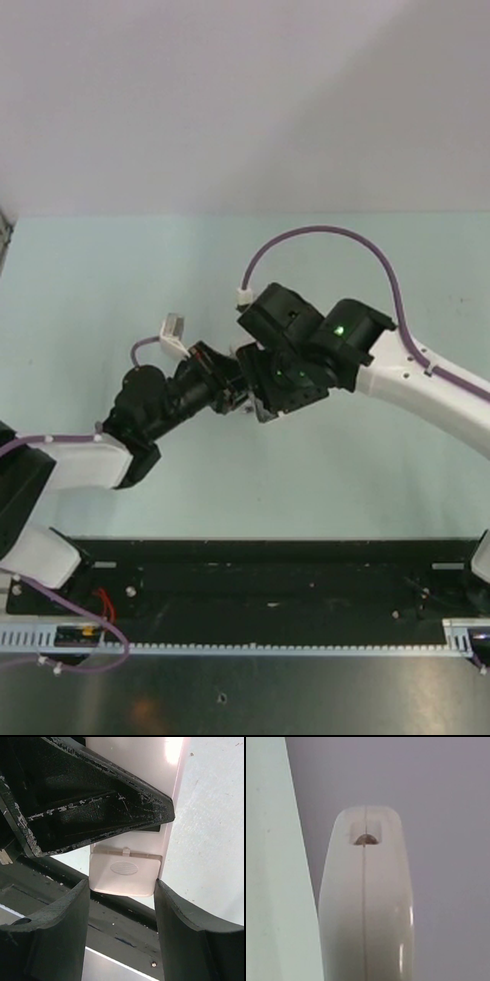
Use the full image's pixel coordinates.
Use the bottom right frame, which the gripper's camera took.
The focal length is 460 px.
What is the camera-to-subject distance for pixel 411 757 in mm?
734

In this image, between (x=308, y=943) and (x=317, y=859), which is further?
(x=317, y=859)

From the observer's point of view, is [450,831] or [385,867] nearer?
[385,867]

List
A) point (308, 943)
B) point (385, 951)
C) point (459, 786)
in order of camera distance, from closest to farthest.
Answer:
1. point (385, 951)
2. point (308, 943)
3. point (459, 786)

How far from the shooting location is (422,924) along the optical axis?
0.740 m

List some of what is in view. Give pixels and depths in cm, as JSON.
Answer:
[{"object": "remote control", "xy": [367, 935], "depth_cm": 7.9}]

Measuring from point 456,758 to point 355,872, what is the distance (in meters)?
0.667

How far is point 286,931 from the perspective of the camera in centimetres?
56.8

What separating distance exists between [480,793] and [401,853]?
25.51 inches

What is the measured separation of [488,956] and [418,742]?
1.146 feet

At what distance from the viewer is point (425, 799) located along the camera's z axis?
732mm

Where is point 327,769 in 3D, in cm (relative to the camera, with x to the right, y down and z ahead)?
(-6.4, -13.8, 75.9)

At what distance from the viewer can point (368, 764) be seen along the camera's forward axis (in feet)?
2.451

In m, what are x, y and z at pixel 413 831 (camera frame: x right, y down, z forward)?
(0.072, -0.042, 0.738)

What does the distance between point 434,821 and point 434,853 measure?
0.049 meters

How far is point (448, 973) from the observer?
0.734m

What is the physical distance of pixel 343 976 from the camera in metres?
0.081

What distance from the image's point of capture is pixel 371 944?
0.079 m
